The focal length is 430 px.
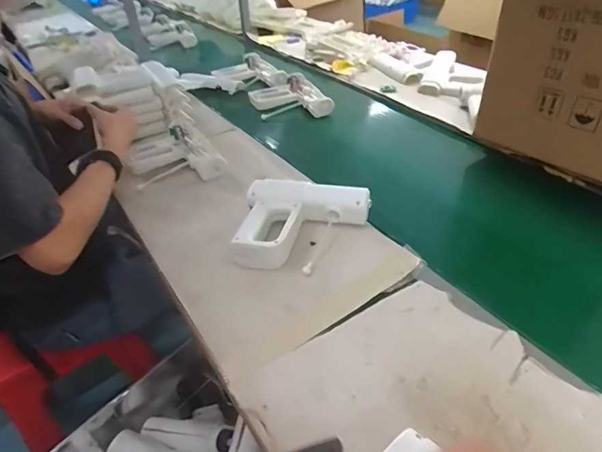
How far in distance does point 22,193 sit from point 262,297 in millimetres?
425

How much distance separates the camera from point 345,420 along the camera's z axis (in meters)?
0.50

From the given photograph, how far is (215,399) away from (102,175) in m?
0.65

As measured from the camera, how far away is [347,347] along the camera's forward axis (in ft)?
1.88

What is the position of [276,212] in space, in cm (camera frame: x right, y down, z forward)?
(-4.3, -2.3, 74.3)

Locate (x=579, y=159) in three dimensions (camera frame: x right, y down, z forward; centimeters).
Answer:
(48.7, -11.7, 75.3)

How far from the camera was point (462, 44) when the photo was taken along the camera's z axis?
200.0 centimetres

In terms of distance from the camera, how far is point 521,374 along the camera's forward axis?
508mm

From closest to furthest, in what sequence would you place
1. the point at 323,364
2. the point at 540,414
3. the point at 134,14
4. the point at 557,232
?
the point at 540,414
the point at 323,364
the point at 557,232
the point at 134,14

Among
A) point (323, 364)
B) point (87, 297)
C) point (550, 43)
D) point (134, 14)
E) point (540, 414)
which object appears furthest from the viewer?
point (134, 14)

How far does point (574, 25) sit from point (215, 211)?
692mm

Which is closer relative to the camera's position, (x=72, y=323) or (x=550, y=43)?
(x=550, y=43)

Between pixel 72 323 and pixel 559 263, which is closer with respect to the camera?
pixel 72 323

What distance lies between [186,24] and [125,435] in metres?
1.95

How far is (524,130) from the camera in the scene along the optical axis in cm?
81.9

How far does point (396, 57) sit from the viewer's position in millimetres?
1401

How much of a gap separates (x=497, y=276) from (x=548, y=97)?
1.996 ft

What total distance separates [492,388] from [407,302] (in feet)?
0.52

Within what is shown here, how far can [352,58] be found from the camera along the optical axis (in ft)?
4.67

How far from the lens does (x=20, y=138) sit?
0.62 meters

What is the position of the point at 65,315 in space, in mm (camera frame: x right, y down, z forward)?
(-448, 169, 817)

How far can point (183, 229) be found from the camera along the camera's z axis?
0.83 meters

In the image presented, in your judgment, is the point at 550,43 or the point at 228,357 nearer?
the point at 228,357
